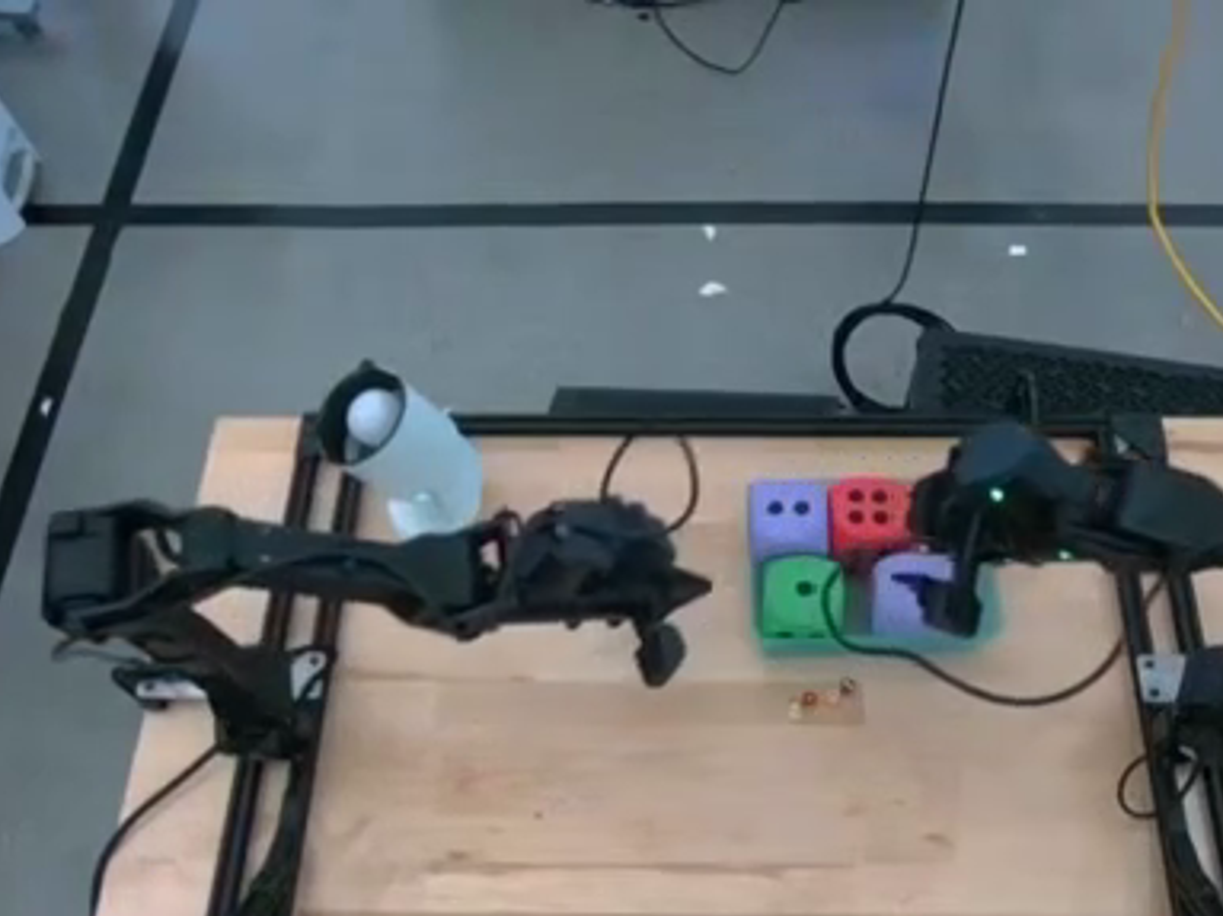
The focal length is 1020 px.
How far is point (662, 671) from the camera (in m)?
0.86
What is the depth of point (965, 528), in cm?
82.2
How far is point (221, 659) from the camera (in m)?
0.84
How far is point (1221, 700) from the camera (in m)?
0.88
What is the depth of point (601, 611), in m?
0.88
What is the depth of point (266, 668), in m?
0.91
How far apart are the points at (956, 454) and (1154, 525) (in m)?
0.20
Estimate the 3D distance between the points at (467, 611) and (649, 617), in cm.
17.2
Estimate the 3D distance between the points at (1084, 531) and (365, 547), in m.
0.53
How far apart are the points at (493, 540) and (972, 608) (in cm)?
40.4
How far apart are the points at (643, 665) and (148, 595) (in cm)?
37.8
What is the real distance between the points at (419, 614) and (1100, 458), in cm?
53.4
